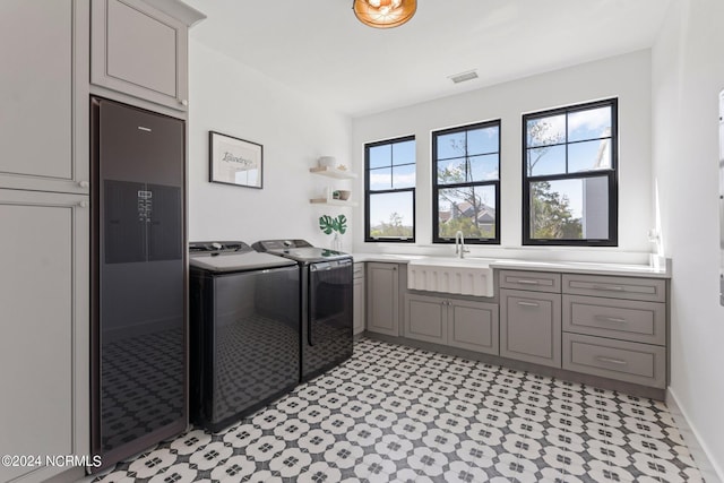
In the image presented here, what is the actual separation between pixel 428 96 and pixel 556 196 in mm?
1713

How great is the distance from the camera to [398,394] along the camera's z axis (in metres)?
2.45

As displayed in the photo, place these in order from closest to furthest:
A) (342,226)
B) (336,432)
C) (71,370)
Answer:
(71,370), (336,432), (342,226)

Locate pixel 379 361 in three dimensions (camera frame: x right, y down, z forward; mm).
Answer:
(159, 1089, 3086)

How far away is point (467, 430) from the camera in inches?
78.5

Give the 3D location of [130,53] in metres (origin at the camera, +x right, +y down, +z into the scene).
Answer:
(-1.16, -0.94, 1.71)

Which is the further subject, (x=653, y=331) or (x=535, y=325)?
(x=535, y=325)

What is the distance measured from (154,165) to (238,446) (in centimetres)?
158

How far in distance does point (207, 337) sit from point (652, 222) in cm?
346

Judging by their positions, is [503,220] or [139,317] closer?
[139,317]

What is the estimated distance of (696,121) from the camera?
175 centimetres

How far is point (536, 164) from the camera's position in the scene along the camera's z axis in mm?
3352

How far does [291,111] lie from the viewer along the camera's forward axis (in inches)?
140

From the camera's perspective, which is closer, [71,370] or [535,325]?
[71,370]

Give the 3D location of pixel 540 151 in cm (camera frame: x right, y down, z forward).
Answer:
(175, -89, 334)

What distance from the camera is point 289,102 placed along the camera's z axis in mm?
3529

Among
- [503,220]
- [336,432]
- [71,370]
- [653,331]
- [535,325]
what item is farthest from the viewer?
[503,220]

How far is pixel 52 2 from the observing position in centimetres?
147

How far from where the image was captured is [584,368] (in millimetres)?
2566

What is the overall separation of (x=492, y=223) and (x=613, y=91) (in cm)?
152

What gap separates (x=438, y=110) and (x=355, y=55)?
1341 millimetres

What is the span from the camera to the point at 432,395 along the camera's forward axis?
2432 mm

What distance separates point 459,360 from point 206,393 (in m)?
2.15
